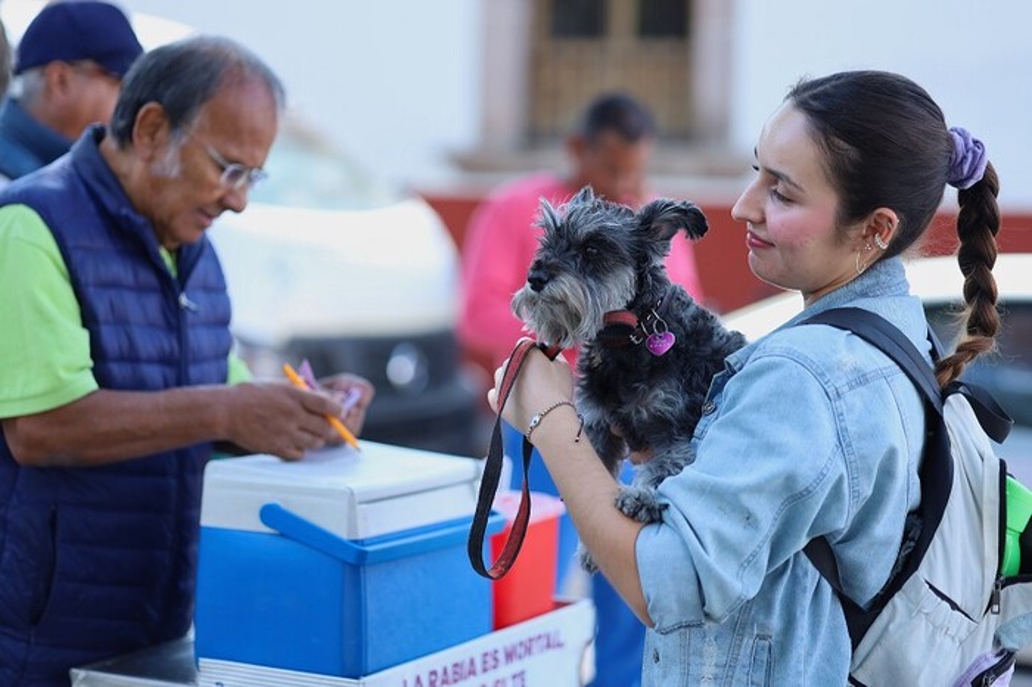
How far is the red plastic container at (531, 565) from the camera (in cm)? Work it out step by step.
Edges: (512, 491), (502, 629)
Actual size: about 27.9 cm
Size in pixels = sqrt((512 - 502)^2 + (629 - 491)^2) = 138 px
Focal length: about 2690 px
Depth = focal length * actual size / size in pixels = 2690 * 27.9 / 138 = 543.8 cm
